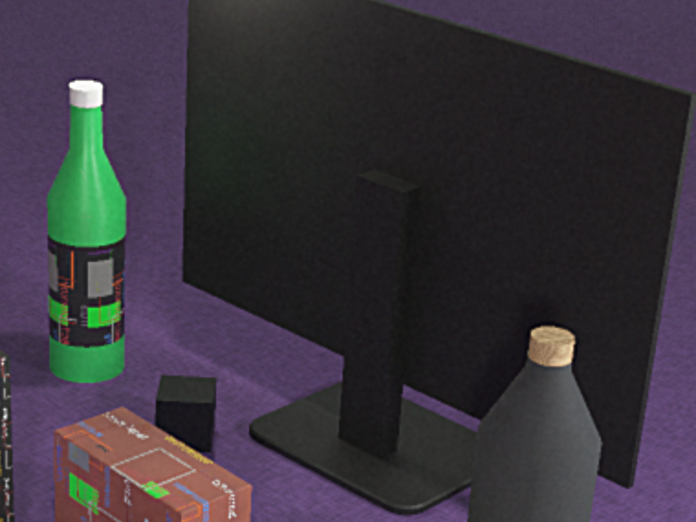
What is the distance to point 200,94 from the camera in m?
1.633

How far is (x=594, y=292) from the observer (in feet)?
4.446

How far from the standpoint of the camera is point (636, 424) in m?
1.357

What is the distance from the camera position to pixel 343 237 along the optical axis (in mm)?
1544

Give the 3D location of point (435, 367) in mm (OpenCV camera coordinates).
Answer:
(80, 98, 1503)

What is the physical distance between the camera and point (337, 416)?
5.311ft

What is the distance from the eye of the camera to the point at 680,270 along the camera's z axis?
2064mm

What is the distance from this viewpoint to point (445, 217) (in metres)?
1.449

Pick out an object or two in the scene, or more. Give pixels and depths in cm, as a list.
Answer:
- bottle (87, 251): 161.8 cm
- cube (187, 409): 153.8 cm

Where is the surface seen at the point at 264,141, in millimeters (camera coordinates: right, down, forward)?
(-80, -114, 1586)

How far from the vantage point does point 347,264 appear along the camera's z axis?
5.084ft
